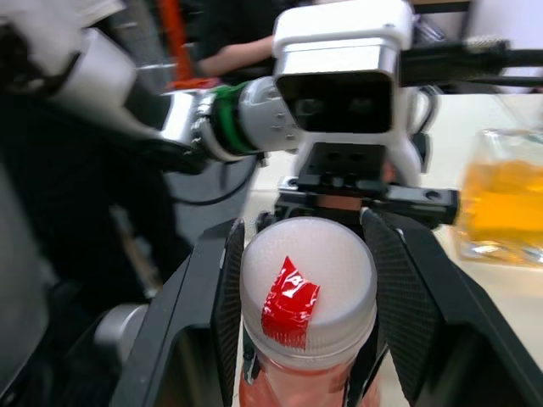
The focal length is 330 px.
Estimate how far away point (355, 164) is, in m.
0.14
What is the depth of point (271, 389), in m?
0.10
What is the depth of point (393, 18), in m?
0.10
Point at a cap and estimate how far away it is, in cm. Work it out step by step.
Location: (305, 288)
Edge pixels: (308, 217), (308, 368)
Apparent size = 368 - 217 = 151 px
Real size ~ 4.2 cm
Distance = focal length * real size / apparent size = 330 * 4.2 / 151 = 9.2 cm
